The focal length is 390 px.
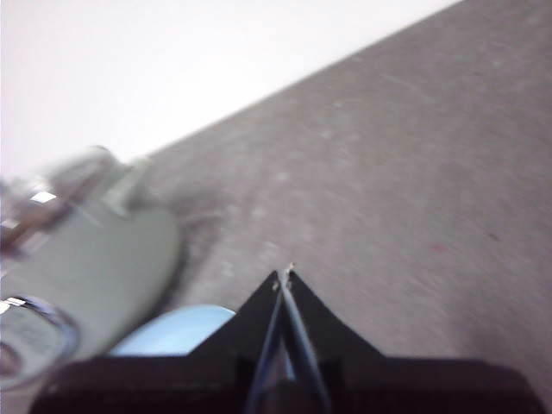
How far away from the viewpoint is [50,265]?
31.7 cm

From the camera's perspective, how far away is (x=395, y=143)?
41.2 cm

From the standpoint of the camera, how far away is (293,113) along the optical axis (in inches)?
24.98

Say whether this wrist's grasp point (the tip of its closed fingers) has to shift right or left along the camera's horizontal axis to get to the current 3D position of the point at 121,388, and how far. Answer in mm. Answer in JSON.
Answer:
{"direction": "left", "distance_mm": 21}

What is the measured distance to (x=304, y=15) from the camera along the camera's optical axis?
2.222ft

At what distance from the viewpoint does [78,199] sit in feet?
1.108

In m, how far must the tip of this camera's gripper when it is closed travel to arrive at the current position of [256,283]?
0.227

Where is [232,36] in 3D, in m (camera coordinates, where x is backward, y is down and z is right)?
(-0.712, -0.309, -0.092)

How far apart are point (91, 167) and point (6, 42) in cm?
53.6

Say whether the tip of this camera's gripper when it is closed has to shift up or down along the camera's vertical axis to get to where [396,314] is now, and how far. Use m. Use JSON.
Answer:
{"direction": "down", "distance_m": 0.046}

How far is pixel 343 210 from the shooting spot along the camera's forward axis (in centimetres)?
37.0

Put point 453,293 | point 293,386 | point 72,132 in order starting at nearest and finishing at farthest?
point 293,386 < point 453,293 < point 72,132

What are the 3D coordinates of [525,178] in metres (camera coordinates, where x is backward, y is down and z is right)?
(-0.288, -0.020, 0.179)

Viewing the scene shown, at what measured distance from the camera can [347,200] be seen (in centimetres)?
38.0

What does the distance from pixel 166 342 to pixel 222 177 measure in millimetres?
292

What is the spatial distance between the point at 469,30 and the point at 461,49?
57 mm

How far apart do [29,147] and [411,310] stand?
0.965 m

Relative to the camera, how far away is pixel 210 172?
618 mm

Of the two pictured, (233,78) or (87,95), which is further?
(87,95)

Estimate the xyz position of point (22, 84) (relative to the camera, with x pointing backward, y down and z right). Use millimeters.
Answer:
(-813, -253, -543)

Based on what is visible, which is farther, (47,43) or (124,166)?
(47,43)

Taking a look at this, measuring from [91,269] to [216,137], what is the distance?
1.452 feet

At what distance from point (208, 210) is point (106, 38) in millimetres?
455

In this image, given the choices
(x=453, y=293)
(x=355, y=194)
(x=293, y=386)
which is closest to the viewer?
(x=293, y=386)

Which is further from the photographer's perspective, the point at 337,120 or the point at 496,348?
the point at 337,120

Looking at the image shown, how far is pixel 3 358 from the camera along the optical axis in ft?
1.018

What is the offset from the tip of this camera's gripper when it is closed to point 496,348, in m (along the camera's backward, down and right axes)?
(-0.078, 0.051, 0.115)
